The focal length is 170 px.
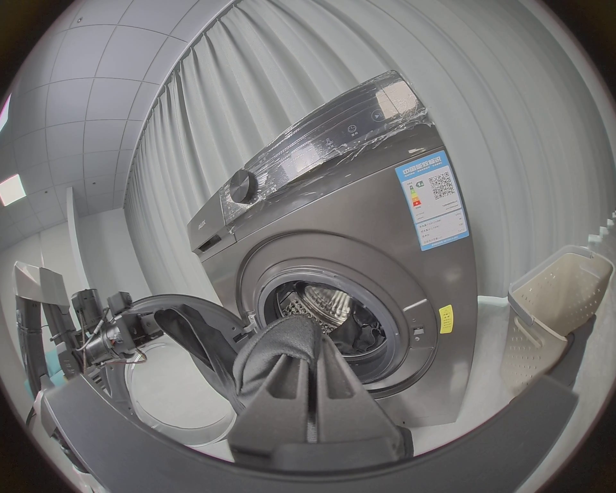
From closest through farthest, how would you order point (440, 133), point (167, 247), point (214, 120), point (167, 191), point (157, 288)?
point (440, 133), point (214, 120), point (167, 191), point (167, 247), point (157, 288)

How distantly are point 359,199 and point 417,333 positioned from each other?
0.779ft

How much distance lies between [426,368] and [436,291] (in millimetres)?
180

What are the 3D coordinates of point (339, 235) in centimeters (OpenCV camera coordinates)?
(4.4, -1.6, 23.5)

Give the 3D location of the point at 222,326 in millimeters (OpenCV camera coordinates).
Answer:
(-207, 194, 353)

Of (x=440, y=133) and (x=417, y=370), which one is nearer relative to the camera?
(x=440, y=133)

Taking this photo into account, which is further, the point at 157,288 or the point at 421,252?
the point at 157,288

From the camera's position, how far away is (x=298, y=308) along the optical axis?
0.66 m

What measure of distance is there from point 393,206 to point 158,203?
228.9 cm

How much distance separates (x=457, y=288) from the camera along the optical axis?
0.585ft

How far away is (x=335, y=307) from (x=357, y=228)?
1.698 feet

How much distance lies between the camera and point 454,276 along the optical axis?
17.8cm

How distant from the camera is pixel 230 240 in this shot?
334mm

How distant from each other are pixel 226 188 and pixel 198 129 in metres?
1.20

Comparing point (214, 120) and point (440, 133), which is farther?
point (214, 120)

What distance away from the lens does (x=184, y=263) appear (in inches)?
56.86

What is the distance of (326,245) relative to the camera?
256 mm

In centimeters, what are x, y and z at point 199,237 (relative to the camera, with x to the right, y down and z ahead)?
(-28.1, -2.2, 38.4)

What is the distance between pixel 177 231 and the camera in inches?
53.84

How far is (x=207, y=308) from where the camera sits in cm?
34.4

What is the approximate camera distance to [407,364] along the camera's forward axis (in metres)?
0.25

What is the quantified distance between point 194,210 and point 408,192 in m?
1.44

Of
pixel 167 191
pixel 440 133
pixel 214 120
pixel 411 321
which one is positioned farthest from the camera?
pixel 167 191
